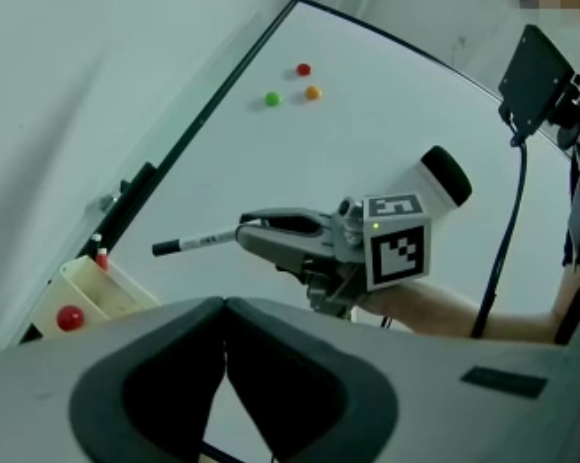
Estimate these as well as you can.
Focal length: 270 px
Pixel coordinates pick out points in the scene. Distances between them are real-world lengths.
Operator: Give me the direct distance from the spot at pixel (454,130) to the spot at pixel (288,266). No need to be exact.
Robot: 0.48 meters
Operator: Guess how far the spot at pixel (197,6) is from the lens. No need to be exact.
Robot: 0.77 meters
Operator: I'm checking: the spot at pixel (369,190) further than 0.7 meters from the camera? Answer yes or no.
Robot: no
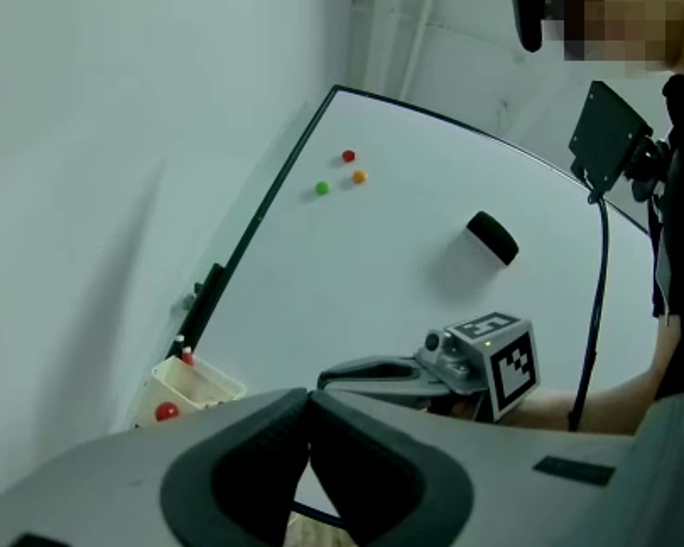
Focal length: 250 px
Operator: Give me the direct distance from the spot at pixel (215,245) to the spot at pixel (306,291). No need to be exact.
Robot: 0.87 meters
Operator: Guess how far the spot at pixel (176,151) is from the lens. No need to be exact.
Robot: 0.66 meters
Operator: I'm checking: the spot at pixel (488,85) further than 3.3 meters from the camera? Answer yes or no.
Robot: no
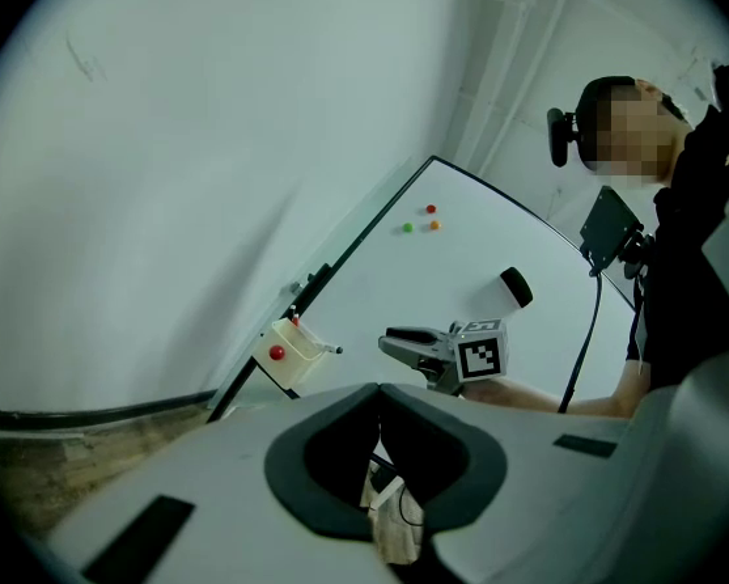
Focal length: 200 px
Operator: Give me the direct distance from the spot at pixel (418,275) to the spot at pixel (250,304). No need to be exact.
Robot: 0.88 meters
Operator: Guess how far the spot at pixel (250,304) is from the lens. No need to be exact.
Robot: 0.96 meters
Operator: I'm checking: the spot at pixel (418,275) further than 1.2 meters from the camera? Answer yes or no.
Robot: no
